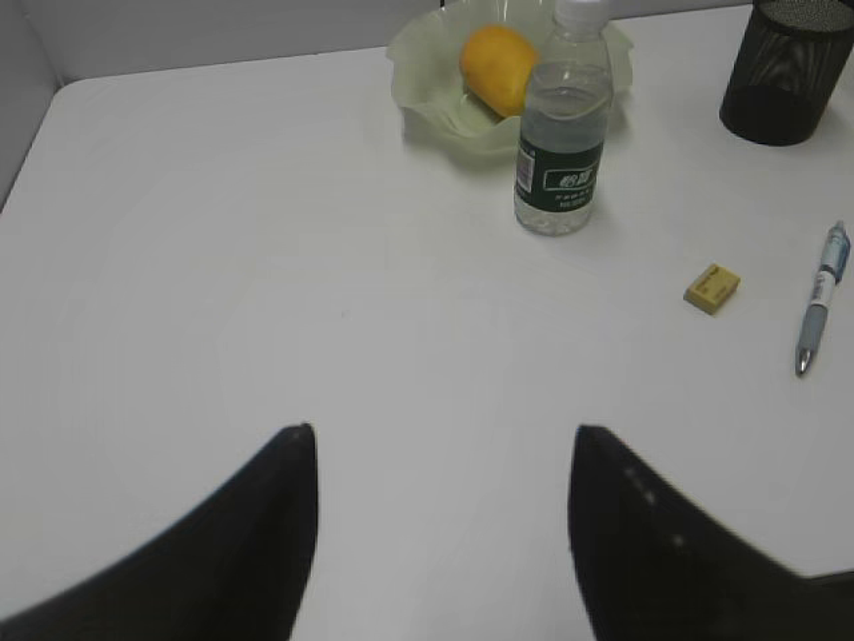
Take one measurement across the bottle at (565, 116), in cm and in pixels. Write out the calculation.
True size ~ 5.5 cm
Edge pixels: (524, 109), (607, 123)
Size in pixels = sqrt((607 - 524)**2 + (123 - 109)**2) = 84 px
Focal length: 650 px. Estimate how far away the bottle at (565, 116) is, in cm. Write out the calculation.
Depth = focal length * true size / size in pixels = 650 * 5.5 / 84 = 42.6 cm
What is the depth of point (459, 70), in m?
0.623
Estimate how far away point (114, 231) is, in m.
0.523
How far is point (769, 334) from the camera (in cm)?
42.7
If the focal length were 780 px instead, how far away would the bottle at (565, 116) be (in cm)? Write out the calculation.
Depth = focal length * true size / size in pixels = 780 * 5.5 / 84 = 51.1 cm
